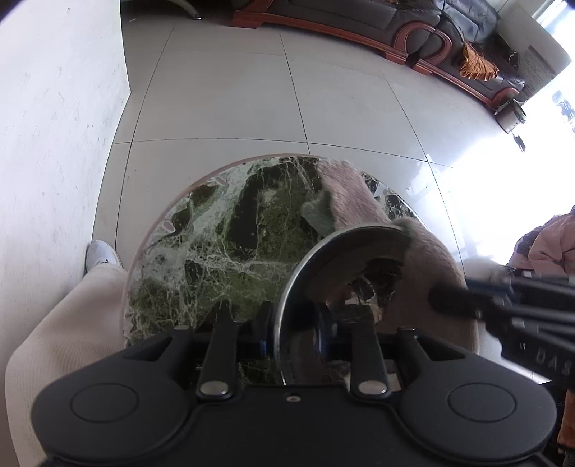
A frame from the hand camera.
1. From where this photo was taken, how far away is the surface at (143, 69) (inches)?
~39.7 in.
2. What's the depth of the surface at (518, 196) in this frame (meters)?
~1.676 m.
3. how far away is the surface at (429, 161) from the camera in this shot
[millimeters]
~1335 mm.
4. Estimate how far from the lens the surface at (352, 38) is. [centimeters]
~146.9 cm.
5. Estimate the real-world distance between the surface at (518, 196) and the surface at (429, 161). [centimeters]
~122.2 cm.
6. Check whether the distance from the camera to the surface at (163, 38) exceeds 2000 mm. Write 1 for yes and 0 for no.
0
